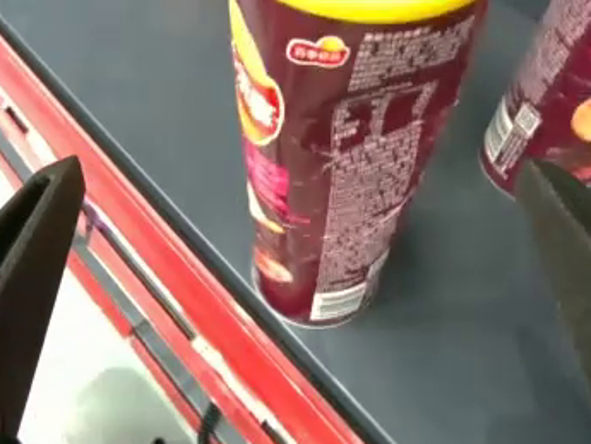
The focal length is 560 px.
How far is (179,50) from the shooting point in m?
0.379

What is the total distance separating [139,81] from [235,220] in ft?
0.419

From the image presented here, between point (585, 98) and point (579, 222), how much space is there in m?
0.183

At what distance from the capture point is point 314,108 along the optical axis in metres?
0.122

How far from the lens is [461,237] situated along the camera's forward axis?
0.307 m

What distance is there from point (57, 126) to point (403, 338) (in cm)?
25.7

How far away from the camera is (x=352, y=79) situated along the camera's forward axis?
0.367 ft

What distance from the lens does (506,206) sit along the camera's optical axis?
12.47 inches

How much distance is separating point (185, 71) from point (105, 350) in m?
0.974

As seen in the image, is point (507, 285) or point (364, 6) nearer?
point (364, 6)

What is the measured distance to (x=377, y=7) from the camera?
3.74 inches

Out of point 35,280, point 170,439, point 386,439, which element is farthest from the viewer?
point 170,439

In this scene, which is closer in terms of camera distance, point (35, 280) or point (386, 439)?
point (35, 280)

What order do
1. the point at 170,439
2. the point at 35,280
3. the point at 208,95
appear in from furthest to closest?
the point at 170,439 → the point at 208,95 → the point at 35,280

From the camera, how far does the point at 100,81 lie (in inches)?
14.27

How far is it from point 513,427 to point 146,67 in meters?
0.299

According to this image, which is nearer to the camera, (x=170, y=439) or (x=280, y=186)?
(x=280, y=186)

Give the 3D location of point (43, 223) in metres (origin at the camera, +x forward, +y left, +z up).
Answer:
(0.095, 0.044, 0.000)

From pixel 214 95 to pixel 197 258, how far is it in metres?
0.116

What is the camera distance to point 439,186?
32.5 cm

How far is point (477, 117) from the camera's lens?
1.159ft

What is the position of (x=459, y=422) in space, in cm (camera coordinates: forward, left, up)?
(26.1, -7.3, -8.9)

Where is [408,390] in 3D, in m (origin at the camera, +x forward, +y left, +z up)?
(0.266, -0.051, -0.077)
